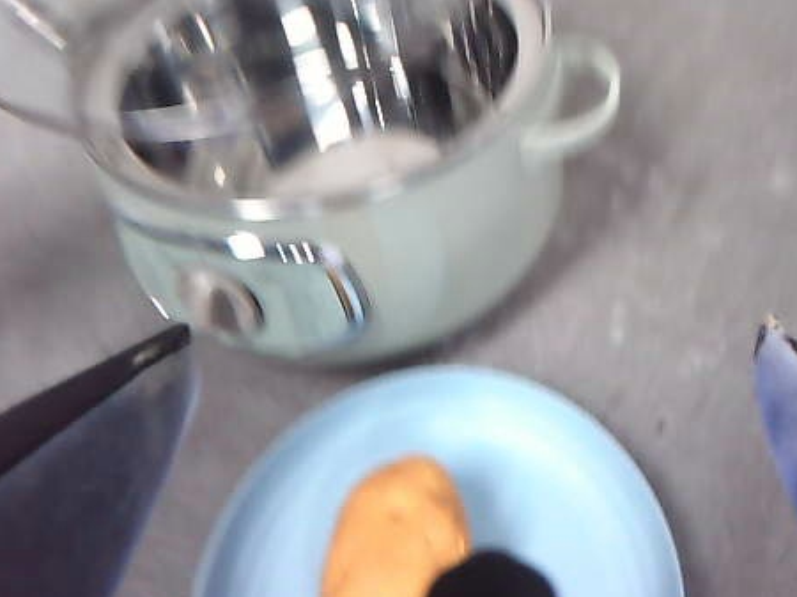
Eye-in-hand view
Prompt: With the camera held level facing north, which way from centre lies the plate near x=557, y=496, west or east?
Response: East

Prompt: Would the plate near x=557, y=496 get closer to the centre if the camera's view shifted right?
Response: Yes

